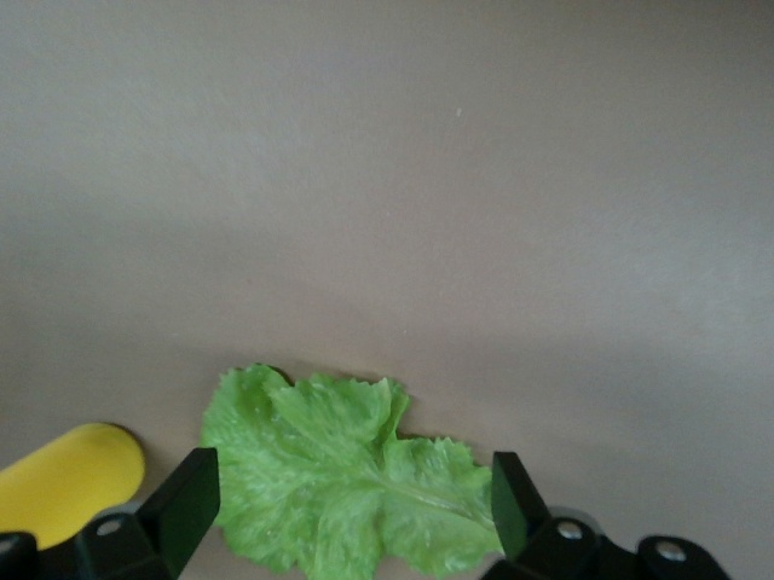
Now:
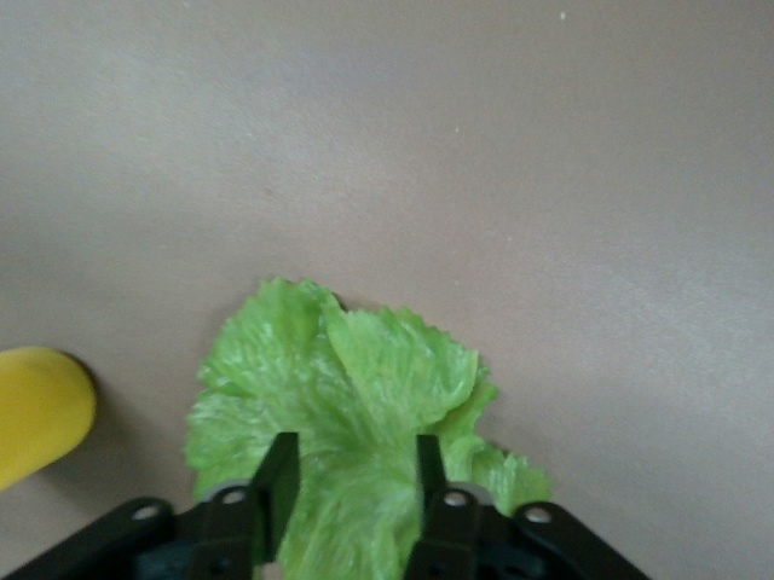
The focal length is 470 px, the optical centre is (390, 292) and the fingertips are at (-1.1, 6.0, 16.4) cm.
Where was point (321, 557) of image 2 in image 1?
[325, 561]
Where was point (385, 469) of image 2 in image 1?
[352, 482]
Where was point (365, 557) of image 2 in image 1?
[352, 551]
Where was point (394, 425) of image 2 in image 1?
[345, 452]
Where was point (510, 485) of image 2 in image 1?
[445, 460]
